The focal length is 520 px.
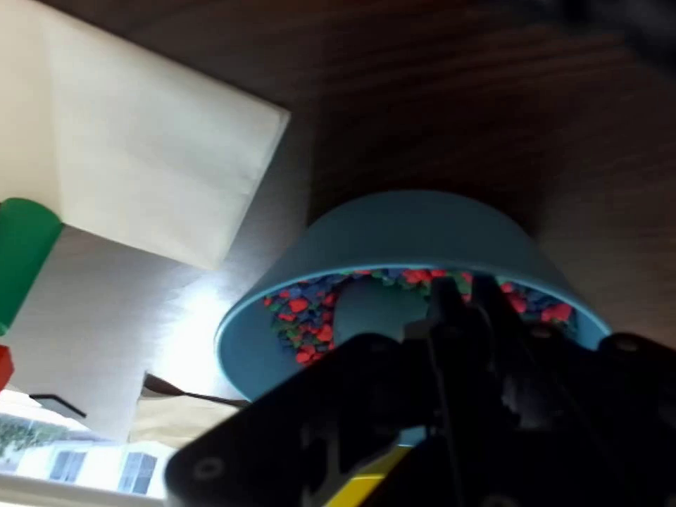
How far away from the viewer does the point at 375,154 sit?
212mm

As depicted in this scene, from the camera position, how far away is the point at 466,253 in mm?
167

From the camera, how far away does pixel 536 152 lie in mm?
201

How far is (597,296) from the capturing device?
10.70 inches

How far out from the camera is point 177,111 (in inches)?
8.09

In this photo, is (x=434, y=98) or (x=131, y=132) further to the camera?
(x=131, y=132)

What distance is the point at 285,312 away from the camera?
0.256 metres

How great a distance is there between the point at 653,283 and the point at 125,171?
0.860 ft

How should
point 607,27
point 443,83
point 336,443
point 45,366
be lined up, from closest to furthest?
point 336,443 → point 607,27 → point 443,83 → point 45,366

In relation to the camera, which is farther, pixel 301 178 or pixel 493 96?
pixel 301 178

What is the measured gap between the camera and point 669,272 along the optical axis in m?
0.250

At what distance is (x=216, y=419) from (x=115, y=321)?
15.1 centimetres

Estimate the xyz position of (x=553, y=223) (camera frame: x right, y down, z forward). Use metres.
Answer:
(0.099, -0.014, 0.232)

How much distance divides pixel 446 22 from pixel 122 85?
120mm

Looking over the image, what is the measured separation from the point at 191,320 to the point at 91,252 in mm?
76

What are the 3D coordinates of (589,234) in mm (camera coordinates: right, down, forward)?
(117, -9, 235)

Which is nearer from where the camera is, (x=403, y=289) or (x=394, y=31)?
(x=394, y=31)

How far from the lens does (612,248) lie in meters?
0.241

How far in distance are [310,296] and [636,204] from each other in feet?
0.501

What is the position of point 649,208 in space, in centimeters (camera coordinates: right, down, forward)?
(13.6, -2.0, 21.8)

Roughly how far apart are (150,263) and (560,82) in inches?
8.82

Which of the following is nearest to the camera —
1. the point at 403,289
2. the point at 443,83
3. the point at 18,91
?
the point at 443,83

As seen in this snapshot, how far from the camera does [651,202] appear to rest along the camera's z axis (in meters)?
0.215
